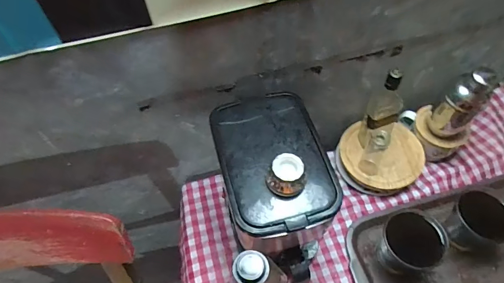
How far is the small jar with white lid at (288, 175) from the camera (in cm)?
41.1
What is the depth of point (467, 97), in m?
0.576
